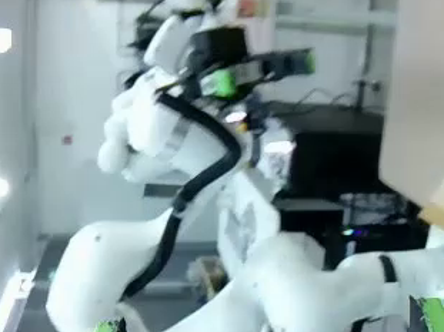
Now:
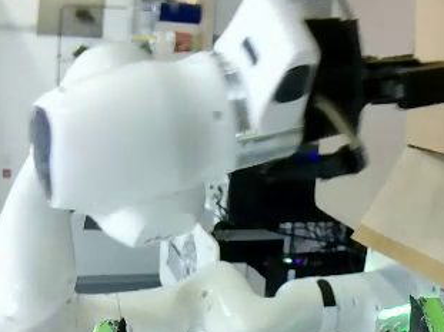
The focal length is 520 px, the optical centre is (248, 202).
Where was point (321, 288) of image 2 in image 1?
[383, 264]
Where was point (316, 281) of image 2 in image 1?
[377, 256]
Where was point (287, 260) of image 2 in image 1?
[347, 231]
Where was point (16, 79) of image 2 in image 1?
[76, 46]
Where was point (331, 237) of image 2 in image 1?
[392, 209]
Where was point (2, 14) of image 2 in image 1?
out of view
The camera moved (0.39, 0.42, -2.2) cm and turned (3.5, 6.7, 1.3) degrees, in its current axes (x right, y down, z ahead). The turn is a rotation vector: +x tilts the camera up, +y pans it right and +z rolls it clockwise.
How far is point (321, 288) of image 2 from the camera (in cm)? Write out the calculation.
In image 1: (383, 264)
Lens distortion: too large to triangulate
Estimated depth ≈ 86.6 cm
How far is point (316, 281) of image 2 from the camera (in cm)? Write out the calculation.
In image 1: (377, 256)
Lens distortion: small
With the camera's turn undone = (377, 256) rotated by (-3.5, -6.7, -1.3) degrees = (316, 285)
Shift in y = 285 − 281 = 4 px, too small to triangulate
Estimated depth ≈ 88.1 cm
